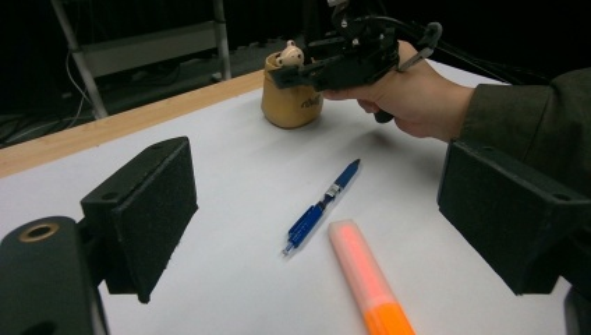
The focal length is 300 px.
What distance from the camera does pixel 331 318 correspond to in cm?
21.4

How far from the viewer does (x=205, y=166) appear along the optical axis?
1.110 ft

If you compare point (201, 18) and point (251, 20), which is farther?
point (251, 20)

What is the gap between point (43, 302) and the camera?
0.153 feet

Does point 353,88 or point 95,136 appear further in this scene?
point 95,136

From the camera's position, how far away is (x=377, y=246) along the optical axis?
0.26 metres

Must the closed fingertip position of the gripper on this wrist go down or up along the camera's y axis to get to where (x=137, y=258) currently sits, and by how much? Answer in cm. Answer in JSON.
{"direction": "down", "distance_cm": 2.6}

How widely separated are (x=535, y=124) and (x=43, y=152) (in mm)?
532

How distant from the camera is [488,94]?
27.4cm

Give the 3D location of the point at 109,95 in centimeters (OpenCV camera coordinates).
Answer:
(-114.3, -44.2, 184.4)

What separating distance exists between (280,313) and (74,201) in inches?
8.96

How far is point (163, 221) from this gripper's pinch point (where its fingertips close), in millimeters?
52

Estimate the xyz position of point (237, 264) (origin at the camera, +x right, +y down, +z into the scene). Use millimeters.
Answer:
(-47, 78, 245)

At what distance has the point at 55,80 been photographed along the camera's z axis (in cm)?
144.3

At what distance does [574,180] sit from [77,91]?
1.90m

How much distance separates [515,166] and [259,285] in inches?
7.74

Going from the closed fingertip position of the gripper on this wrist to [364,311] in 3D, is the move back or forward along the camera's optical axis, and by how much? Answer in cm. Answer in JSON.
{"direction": "forward", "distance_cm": 10.3}

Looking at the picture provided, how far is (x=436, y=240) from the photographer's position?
0.27 meters

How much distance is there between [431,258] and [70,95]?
1.84m

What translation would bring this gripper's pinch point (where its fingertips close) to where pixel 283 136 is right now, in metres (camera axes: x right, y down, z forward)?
(-0.020, -0.036, 0.282)

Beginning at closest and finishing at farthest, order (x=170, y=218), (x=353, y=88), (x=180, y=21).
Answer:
(x=170, y=218)
(x=353, y=88)
(x=180, y=21)

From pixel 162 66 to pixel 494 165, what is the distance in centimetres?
226.9

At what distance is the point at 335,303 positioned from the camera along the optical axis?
0.731 ft

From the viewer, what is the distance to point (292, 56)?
1.103 ft

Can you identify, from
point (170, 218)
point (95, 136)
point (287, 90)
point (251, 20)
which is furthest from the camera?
point (251, 20)

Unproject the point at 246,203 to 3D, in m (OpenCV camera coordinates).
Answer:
(-0.049, 0.035, 0.298)
